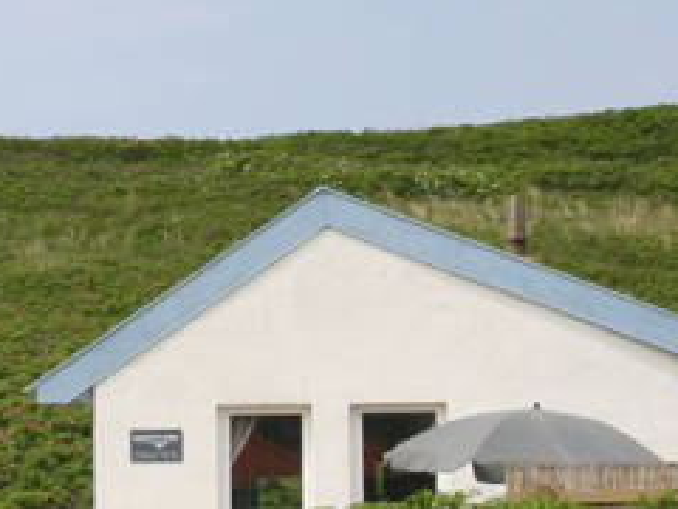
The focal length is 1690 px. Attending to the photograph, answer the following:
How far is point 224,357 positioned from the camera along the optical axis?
41.3 ft

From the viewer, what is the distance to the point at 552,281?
12.6 m

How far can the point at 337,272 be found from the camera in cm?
1273

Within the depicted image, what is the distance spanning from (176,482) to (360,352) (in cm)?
166

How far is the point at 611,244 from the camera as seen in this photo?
36.6 m

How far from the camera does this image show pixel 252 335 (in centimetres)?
1264

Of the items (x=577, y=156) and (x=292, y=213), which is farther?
(x=577, y=156)

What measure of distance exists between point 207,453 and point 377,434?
1.29 meters

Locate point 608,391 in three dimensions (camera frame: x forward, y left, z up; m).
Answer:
(12.52, -1.90, -0.99)

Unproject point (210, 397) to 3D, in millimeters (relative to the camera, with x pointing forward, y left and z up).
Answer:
(12544, 951, -1061)

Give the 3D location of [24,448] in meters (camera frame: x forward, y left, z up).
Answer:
(24.05, 4.54, -2.80)

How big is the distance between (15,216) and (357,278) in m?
27.8

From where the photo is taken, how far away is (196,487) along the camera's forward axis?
1237 cm

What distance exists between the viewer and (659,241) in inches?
1465

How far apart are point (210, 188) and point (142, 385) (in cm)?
3003

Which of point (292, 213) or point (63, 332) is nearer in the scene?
point (292, 213)

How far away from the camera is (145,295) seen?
106 ft

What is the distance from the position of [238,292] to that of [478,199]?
30.0m

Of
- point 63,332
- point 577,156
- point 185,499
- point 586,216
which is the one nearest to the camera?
point 185,499

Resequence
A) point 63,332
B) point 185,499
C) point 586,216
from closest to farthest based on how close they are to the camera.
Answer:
point 185,499, point 63,332, point 586,216

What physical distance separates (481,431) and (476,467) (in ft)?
1.10

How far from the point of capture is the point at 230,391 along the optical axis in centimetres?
1253
